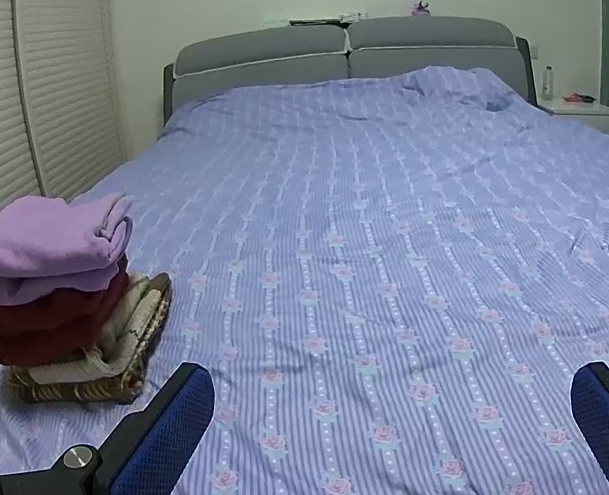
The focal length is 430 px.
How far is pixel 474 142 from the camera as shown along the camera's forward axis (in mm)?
967

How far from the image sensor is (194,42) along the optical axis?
201.7cm

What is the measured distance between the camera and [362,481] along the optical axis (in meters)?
0.294

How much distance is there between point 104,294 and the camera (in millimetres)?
415

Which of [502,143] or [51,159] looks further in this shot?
[51,159]

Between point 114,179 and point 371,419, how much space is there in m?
1.034

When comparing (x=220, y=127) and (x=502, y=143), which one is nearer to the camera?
(x=502, y=143)

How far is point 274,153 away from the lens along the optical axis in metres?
1.097

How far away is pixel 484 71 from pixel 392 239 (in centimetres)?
125.1

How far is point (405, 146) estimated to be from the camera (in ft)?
3.280

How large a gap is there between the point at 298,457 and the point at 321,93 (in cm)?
145.2

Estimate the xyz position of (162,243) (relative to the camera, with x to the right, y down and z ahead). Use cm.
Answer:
(-23.5, -0.5, 68.6)

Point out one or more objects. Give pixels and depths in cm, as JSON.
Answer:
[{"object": "lilac garment", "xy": [46, 251], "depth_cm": 34.6}]

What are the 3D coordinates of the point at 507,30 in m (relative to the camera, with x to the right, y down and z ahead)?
(0.963, -1.092, 1.784)

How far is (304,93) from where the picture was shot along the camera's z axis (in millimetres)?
1597

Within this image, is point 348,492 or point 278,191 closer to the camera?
point 348,492

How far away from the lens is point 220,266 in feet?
1.961

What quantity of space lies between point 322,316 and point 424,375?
139mm
